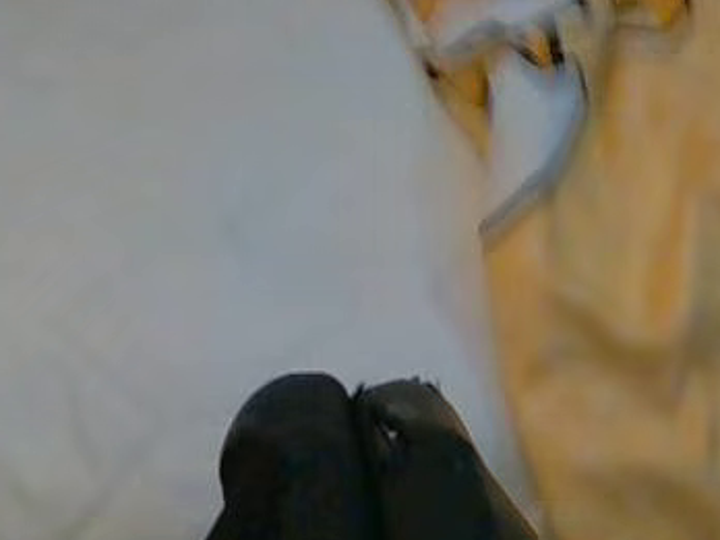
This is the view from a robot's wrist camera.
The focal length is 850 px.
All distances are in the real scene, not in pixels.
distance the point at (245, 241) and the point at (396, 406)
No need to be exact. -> 359 mm
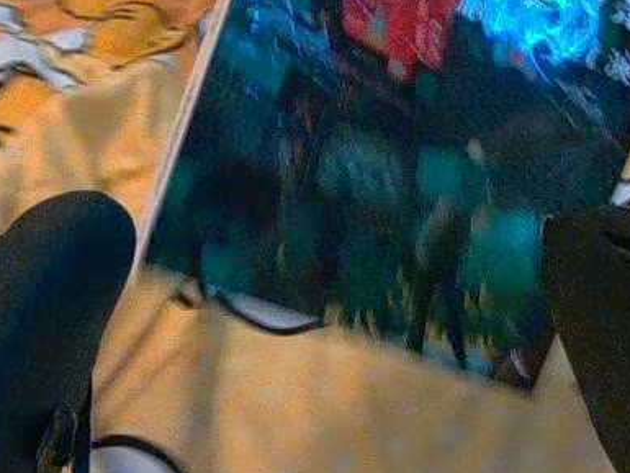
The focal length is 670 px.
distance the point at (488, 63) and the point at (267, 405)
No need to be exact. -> 214 mm
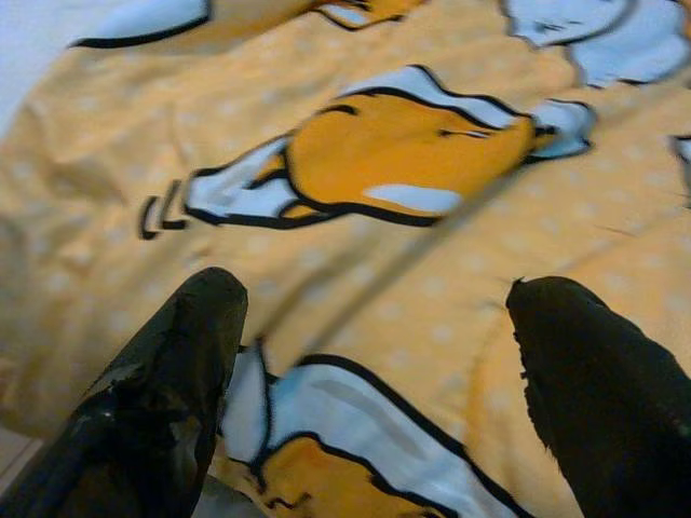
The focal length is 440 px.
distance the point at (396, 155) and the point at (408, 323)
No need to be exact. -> 96 mm
